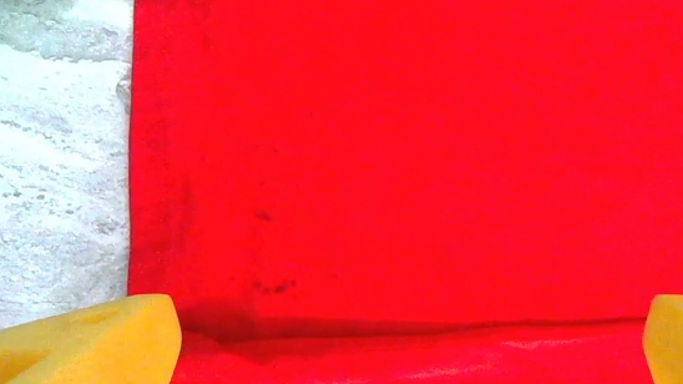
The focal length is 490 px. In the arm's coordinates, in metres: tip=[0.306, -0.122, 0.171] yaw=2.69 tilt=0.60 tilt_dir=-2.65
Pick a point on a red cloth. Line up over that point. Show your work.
Red cloth: pixel (438, 106)
Where the gripper would land: (291, 221)
Gap right in the picture ≈ 0.076 m
Gap up in the picture ≈ 0.058 m
Picture right, in the arm's axes = (cos(yaw), sin(yaw)) = (cos(2.69), sin(2.69)) = (-0.900, 0.436)
Picture up, in the arm's axes = (-sin(yaw), cos(yaw)) = (-0.436, -0.900)
Move = gap right × picture right + gap up × picture up = 0.076 × (-0.900, 0.436) + 0.058 × (-0.436, -0.900) = (-0.094, -0.019) m
Target = tip + move = (0.306, -0.122) + (-0.094, -0.019) = (0.212, -0.141) m
Length of the move = √((-0.094)² + (-0.019)²) = 0.096 m
Lined up before the move (within 0.02 m)? 0.096 ≥ 0.02, so no
